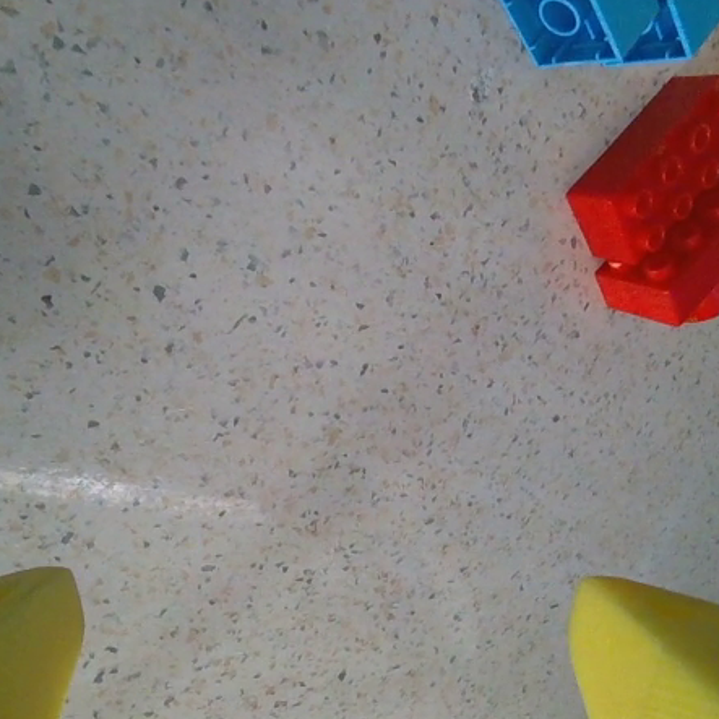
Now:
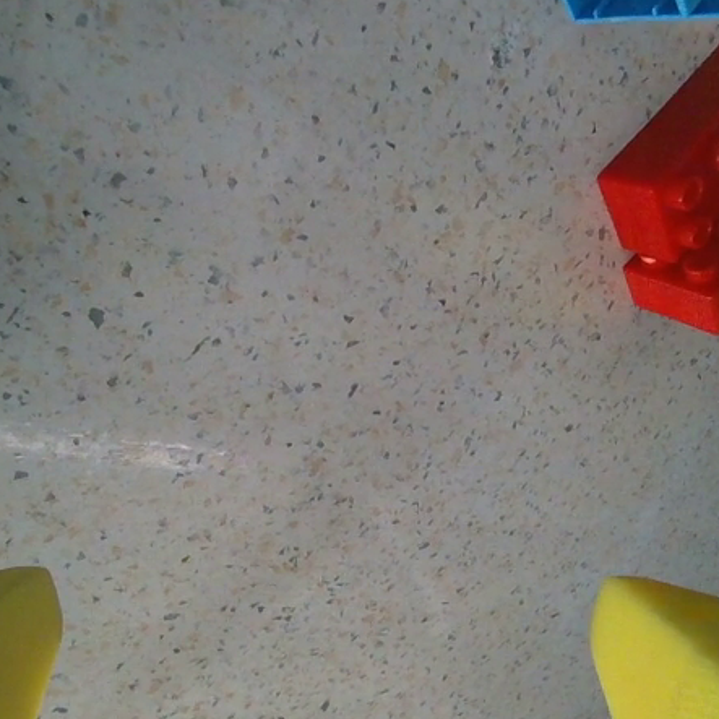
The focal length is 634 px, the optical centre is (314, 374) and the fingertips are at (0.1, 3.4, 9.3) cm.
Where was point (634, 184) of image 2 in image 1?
[596, 197]
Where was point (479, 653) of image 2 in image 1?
[484, 637]
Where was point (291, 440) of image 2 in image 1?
[312, 410]
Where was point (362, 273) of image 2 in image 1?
[371, 267]
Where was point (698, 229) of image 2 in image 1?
[653, 234]
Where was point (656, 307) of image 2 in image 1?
[625, 307]
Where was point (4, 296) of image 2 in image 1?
[91, 271]
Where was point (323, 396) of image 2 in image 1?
[339, 373]
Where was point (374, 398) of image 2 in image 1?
[382, 377]
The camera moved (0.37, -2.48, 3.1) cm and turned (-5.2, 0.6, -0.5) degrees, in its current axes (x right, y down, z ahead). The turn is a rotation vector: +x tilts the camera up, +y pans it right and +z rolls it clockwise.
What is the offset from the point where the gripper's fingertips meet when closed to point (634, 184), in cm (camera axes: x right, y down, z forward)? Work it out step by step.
Match in image 1: (596, 197)
Lens distortion: small
Corrected for the turn = (596, 197) rotated by (5.2, -0.6, 0.5) degrees = (598, 137)
Parallax in y = 137 - 184 = -47 px
Pixels from centre = 137 - 374 = -237 px
Depth = (focal length * move down - pixels from centre * move ahead) / parallax = (634 * (-2.48) - (-237) * 3.1) / (-47) = (-1572.32 - (-734.7)) / (-47) = -837.62 / (-47) = 17.8 cm
Right of the camera = (x - centre x) * depth / focal length = (634 - 314) * 17.8 / 634 = 9.0 cm
Down from the camera = (y - centre y) * depth / focal length = (184 - 374) * 17.8 / 634 = -5.3 cm
Offset = (right, down, depth) - fingertips = (9.0, -5.3, 17.8) - (0.1, 3.4, 9.3) = (8.9, -8.7, 8.5) cm
If I closed now, would that point be between the fingertips? no
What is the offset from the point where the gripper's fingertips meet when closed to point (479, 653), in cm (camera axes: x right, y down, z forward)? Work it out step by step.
Match in image 1: (484, 637)
Lens distortion: small
Corrected for the turn = (484, 637) rotated by (5.2, -0.6, 0.5) degrees = (470, 573)
Parallax in y = 573 - 653 = -80 px
Pixels from centre = 573 - 374 = 199 px
Depth = (focal length * move down - pixels from centre * move ahead) / parallax = (634 * (-2.48) - 199 * 3.1) / (-80) = (-1572.32 - 616.9) / (-80) = -2189.22 / (-80) = 27.4 cm
Right of the camera ≈ 7.2 cm
Down from the camera ≈ 12.2 cm
Offset = (right, down, depth) - fingertips = (7.2, 12.2, 27.4) - (0.1, 3.4, 9.3) = (7.1, 8.8, 18.1) cm
If I closed now, would that point be between the fingertips? no
